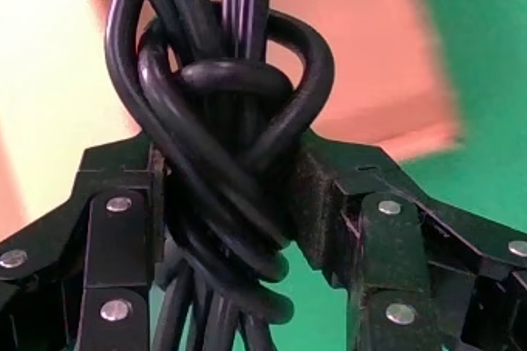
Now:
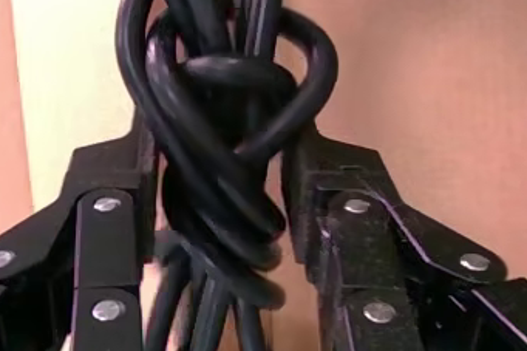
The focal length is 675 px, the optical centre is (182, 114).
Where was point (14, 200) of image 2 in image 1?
[3, 162]
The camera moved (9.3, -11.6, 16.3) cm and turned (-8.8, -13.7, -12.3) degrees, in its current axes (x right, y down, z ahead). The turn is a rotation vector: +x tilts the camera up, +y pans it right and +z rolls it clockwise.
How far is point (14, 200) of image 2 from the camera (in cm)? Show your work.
Match in image 1: (3, 162)
Lens distortion: small
With the camera's turn undone = (3, 162) rotated by (8.8, 13.7, 12.3) degrees = (172, 37)
Shift in y = 37 − 200 = -163 px
Pixels from centre = 37 − 114 = -77 px
Depth = (focal length × move down − pixels from centre × move ahead) ÷ shift = (675 × (-11.6) − (-77) × 16.3) ÷ (-163) = (-7830 − (-1255.1)) ÷ (-163) = -6574.9 ÷ (-163) = 40.3 cm
